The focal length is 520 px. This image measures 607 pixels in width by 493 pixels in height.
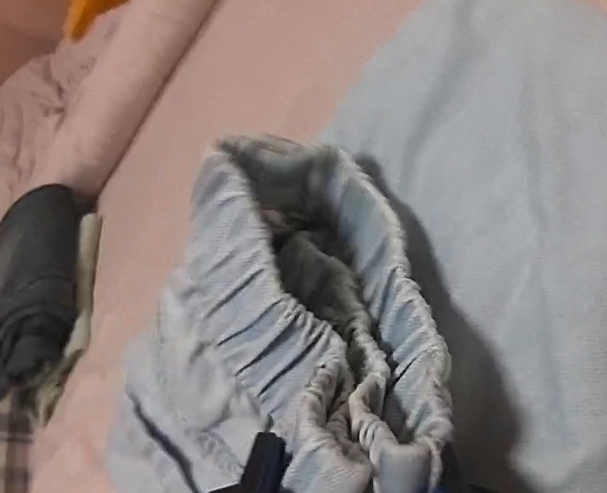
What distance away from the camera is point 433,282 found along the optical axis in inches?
5.58

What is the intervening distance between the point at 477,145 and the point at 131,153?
39.0cm

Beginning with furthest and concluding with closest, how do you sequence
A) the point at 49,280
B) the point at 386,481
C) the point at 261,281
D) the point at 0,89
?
1. the point at 0,89
2. the point at 49,280
3. the point at 261,281
4. the point at 386,481

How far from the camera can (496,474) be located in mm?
109

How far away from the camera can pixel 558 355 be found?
0.338 feet

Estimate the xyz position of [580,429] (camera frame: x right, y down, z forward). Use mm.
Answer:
(59, 38, 93)

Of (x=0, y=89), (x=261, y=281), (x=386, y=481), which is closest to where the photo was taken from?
(x=386, y=481)

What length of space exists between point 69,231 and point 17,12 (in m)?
0.834

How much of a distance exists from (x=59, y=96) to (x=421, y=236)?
885mm

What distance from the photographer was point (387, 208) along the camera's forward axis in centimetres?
14.2

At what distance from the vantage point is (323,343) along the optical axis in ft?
0.405

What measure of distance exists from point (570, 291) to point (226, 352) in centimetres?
9.1

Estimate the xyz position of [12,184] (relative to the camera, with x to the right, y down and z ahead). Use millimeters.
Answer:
(-479, -114, 752)

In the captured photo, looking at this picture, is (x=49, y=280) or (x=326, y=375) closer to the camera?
(x=326, y=375)

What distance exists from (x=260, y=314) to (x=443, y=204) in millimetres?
61

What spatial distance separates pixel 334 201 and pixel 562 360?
0.273 ft

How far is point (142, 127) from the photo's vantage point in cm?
46.1

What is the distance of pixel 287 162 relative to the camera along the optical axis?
0.521ft

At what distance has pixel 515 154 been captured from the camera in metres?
0.129

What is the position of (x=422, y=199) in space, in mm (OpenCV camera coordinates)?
(35, -14, 152)

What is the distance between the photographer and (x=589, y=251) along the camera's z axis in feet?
0.338

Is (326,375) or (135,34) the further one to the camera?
(135,34)

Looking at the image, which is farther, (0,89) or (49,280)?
(0,89)
